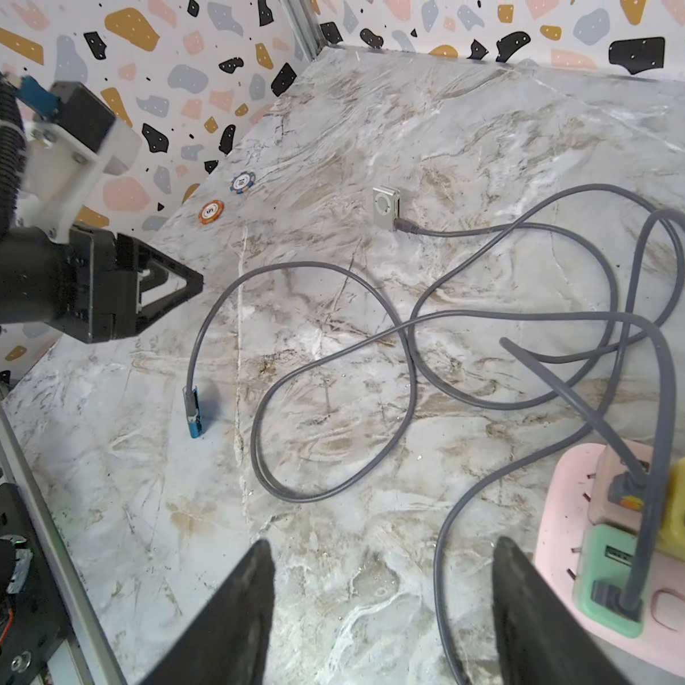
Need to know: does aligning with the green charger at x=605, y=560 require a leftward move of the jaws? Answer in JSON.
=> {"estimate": false}
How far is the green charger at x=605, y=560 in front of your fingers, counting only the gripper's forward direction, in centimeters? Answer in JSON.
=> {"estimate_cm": 5.7}
